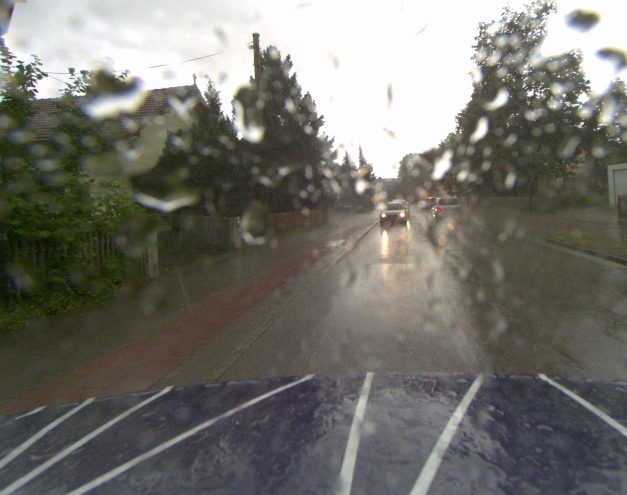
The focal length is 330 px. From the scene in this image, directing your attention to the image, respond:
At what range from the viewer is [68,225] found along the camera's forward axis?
5.77 metres

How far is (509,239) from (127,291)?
11.8 m

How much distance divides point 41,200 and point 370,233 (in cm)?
1306

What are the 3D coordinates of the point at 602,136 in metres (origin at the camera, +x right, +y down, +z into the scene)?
(22.02, -8.25, 21.30)

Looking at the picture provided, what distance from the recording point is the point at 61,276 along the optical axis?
549cm

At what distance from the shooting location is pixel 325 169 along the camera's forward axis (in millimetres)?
19779

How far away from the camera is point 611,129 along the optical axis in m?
18.0

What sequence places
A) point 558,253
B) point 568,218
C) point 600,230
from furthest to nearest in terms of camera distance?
point 568,218 → point 600,230 → point 558,253

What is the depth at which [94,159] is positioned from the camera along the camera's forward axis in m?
6.25

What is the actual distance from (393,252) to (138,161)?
35.3ft

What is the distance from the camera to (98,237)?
623 cm

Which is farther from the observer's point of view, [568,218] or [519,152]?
[519,152]

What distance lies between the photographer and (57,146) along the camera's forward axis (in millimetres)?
5872

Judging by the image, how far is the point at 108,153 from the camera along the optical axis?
6.35 metres

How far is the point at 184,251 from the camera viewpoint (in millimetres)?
11801

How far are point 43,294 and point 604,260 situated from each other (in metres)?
10.6

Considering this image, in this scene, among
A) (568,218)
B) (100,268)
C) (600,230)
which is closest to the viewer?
(100,268)

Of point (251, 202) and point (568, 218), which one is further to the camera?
point (568, 218)

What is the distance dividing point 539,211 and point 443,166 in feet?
99.7

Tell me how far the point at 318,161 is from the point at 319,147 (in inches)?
35.1

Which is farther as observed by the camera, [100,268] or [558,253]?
[558,253]

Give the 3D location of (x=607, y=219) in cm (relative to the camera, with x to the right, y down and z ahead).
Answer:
(1391, -123, 1365)

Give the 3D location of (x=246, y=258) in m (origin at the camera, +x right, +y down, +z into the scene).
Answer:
(-2.11, 0.30, 11.99)
